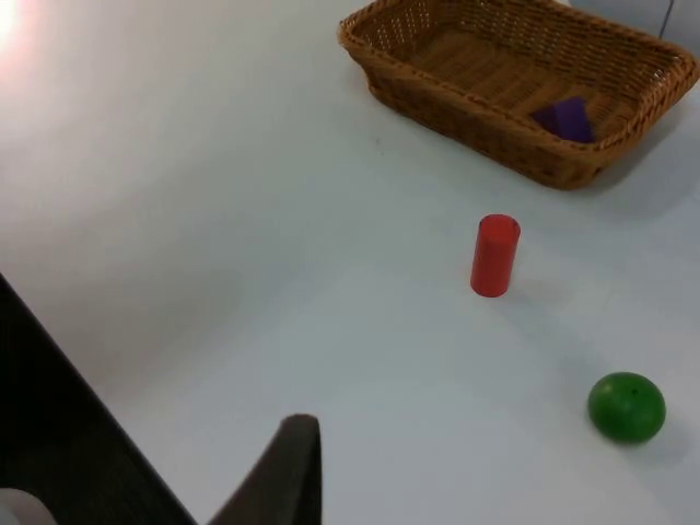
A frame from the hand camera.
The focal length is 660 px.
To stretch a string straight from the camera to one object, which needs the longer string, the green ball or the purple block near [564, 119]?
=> the purple block
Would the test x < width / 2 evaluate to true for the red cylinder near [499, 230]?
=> no
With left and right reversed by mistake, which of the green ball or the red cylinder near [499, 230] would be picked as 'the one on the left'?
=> the green ball
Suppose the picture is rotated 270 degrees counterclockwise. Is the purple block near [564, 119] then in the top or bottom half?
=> bottom
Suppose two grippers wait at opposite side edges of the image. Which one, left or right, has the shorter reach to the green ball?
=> right
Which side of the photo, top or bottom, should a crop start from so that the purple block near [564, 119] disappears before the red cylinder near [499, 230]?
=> top
